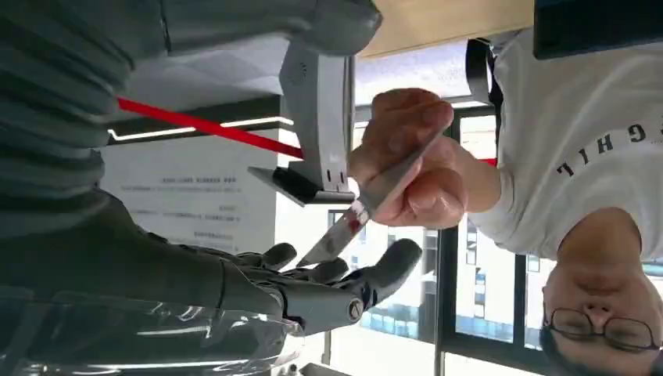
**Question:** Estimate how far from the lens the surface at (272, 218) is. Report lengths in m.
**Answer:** I'd say 3.341 m.

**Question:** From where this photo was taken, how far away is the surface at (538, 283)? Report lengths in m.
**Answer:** It's 2.963 m away.

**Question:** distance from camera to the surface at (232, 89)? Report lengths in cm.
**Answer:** Maybe 343.4 cm.

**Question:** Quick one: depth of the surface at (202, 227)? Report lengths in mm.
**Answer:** Looks like 3854 mm.

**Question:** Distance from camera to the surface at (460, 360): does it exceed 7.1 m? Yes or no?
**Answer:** no

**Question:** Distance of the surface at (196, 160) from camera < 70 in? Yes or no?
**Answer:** no

